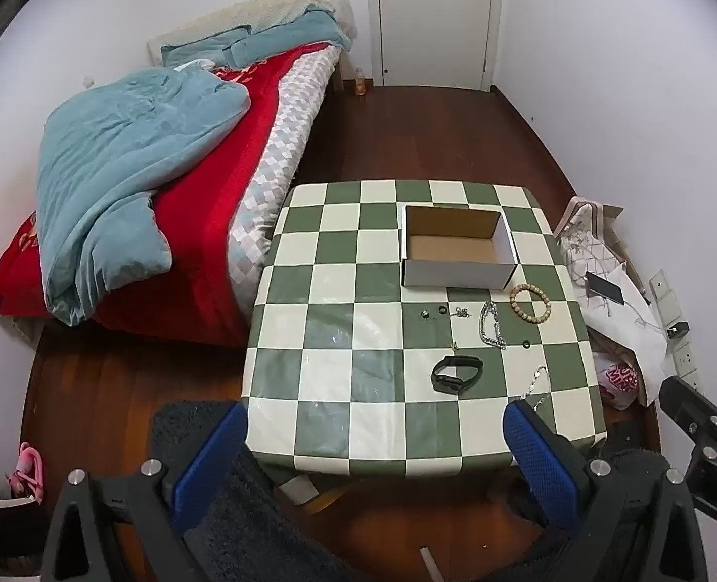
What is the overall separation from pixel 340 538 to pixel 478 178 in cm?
154.9

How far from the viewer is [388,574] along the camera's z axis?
0.554 m

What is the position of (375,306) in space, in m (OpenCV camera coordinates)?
(0.028, 0.025, 0.499)

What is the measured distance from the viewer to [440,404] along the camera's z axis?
40.3cm

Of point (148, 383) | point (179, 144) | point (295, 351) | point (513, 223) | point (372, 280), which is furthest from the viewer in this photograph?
point (148, 383)

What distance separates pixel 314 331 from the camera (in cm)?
48.2

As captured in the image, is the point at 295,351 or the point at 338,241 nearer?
the point at 295,351

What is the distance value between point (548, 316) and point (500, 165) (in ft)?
4.163

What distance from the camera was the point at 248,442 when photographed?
1.283 ft

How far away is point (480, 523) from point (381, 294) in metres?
0.687

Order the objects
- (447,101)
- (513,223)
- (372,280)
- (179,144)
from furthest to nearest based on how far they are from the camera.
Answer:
(447,101), (179,144), (513,223), (372,280)

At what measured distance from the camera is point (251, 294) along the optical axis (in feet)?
2.051

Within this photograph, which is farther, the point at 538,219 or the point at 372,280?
the point at 538,219

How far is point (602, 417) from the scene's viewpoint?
1.149 ft

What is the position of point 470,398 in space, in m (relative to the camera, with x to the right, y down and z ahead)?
(0.159, 0.152, 0.403)

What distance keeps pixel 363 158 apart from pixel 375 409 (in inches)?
54.22

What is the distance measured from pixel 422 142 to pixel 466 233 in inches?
48.83

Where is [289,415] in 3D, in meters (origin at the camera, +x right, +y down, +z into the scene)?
(-0.100, 0.177, 0.410)

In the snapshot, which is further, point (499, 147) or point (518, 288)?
point (499, 147)

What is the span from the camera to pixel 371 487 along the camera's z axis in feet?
2.296

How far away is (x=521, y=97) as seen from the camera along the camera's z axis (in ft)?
5.092

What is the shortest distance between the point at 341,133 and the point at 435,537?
1.923 meters

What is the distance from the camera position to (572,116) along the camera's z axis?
1.063 meters
